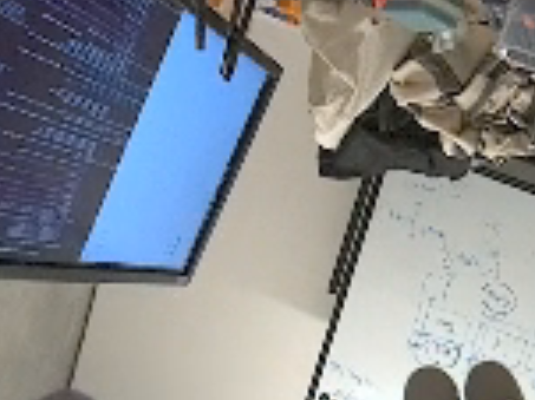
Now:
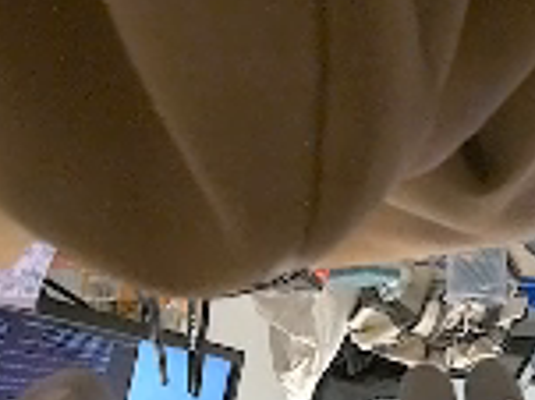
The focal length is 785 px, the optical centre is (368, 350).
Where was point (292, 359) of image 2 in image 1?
[327, 93]
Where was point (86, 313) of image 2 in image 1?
out of view
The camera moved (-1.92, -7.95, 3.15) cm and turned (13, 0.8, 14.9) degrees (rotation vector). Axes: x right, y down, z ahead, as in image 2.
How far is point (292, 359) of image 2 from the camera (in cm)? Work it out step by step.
Match in image 1: (327, 93)
Lens distortion: small, but non-square pixels can throw off triangulation
Depth ≈ 147.1 cm
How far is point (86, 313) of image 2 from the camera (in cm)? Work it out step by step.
Match in image 1: out of view, so can't triangulate
Depth ≈ 87.4 cm
